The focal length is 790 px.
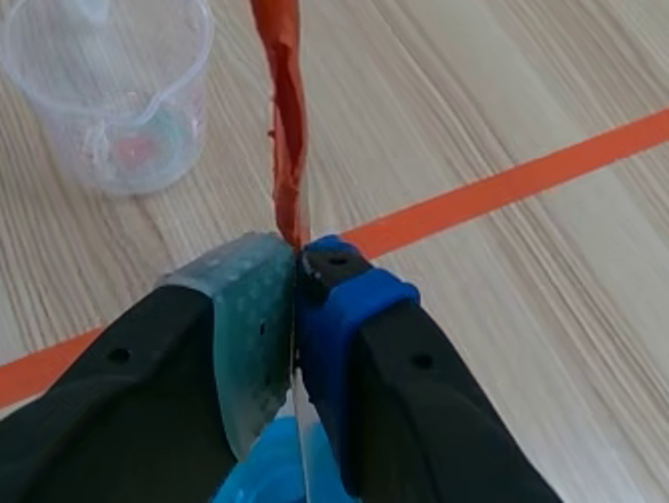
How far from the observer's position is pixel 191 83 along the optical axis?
1.187 ft

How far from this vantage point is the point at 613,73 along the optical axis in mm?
492

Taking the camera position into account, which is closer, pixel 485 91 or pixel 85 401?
pixel 85 401

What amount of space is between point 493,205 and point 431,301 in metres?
0.07

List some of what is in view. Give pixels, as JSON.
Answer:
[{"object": "orange-red strip", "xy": [271, 35]}]

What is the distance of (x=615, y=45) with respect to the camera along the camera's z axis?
0.50m

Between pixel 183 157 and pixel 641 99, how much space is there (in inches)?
11.20

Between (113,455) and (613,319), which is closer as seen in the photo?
(113,455)

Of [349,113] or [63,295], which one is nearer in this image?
[63,295]

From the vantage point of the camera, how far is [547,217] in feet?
1.44

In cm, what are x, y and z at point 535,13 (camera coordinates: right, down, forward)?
(13.3, -15.8, 51.3)

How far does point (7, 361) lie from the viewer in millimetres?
381

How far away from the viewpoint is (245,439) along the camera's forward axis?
0.11m

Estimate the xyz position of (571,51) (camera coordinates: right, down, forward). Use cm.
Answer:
(15.3, -12.9, 49.9)

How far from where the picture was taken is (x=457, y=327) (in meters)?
0.40

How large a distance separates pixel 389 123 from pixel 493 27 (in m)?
0.11

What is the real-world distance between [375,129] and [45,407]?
15.51 inches

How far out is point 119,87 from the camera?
1.482ft
